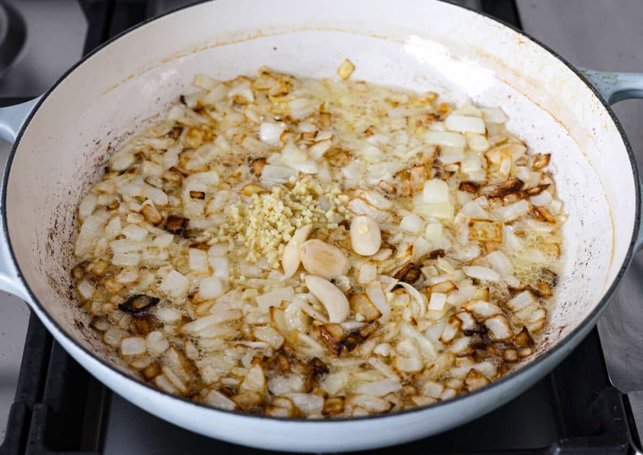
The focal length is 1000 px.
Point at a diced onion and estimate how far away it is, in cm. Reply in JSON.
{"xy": [446, 139], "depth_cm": 52.0}
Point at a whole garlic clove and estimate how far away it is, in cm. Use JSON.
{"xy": [293, 251], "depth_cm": 45.9}
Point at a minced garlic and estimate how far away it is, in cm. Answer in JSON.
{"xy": [275, 218], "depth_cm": 47.3}
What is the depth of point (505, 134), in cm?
53.0
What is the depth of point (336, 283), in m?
0.46
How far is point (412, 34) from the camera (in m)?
0.54
